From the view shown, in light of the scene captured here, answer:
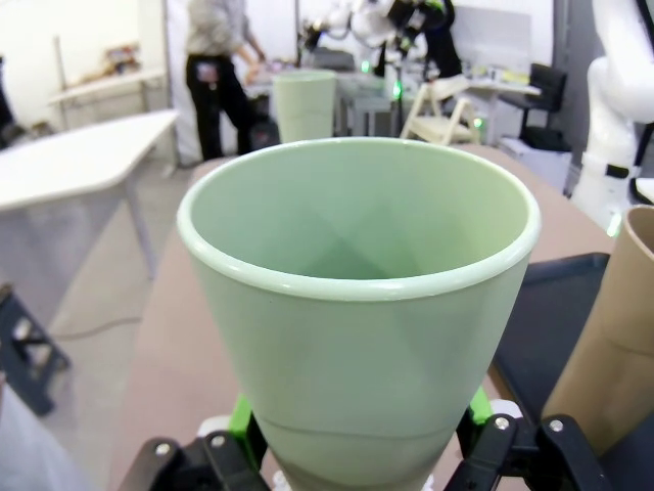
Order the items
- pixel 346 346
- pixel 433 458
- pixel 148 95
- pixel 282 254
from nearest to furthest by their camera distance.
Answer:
1. pixel 346 346
2. pixel 433 458
3. pixel 282 254
4. pixel 148 95

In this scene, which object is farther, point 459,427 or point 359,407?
point 459,427

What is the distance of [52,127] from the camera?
3.197 metres

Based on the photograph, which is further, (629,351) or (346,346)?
(629,351)

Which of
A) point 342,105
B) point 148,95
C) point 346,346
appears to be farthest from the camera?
point 148,95

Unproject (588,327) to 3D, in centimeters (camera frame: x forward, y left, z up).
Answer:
(17.6, -14.9, -4.4)

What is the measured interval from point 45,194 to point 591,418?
90.0 centimetres

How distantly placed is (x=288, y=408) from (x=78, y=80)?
13.601ft

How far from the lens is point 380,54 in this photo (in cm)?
182.2

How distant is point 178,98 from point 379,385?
294.8cm

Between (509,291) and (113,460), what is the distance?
0.264m

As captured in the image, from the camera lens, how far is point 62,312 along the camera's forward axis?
1463 millimetres

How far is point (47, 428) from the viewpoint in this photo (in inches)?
37.96

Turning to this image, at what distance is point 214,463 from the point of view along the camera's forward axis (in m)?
0.081

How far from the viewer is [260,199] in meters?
0.109

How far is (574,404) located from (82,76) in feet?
13.957

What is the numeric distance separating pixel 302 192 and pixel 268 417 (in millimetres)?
68

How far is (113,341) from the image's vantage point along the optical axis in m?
1.342

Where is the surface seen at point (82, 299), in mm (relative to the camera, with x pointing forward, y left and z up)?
(1543, 1211, -230)

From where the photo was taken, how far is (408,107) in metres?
1.815

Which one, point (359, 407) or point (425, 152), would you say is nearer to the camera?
point (359, 407)

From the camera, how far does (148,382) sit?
0.847ft

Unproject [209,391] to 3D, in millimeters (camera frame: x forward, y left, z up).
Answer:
(254, 88, -103)
